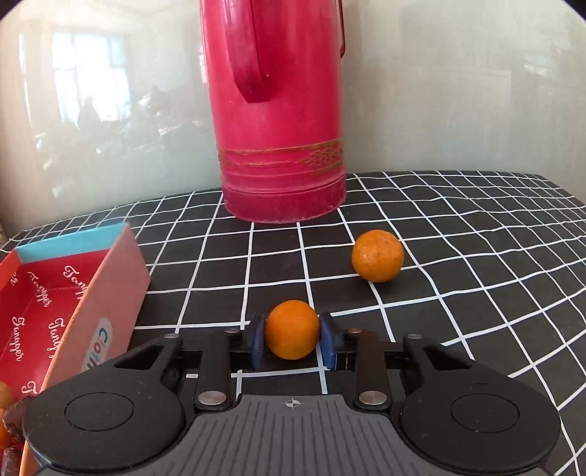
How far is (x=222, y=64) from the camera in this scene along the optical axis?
197 mm

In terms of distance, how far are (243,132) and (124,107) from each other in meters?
0.245

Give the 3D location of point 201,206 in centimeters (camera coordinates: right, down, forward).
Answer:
(-11.6, -5.9, 32.9)

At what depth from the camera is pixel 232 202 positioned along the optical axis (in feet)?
0.969

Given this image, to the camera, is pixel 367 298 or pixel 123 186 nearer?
pixel 367 298

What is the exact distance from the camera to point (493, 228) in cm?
24.5

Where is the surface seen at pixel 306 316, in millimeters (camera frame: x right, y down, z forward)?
(7, 32, 136)

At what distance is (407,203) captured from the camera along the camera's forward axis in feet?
0.979

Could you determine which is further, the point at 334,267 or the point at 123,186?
the point at 123,186

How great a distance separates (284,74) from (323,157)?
0.300 feet

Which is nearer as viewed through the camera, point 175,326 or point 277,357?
point 277,357

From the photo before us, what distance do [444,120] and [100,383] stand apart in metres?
0.497

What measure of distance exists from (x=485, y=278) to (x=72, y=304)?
36.5 cm

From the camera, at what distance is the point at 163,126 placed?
0.338m

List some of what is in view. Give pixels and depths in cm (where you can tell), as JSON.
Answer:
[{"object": "red box", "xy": [55, 304]}, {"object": "table", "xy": [476, 264], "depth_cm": 20.1}]

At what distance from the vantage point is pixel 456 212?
0.906 ft

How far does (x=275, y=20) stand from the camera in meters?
0.165

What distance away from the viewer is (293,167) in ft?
0.826
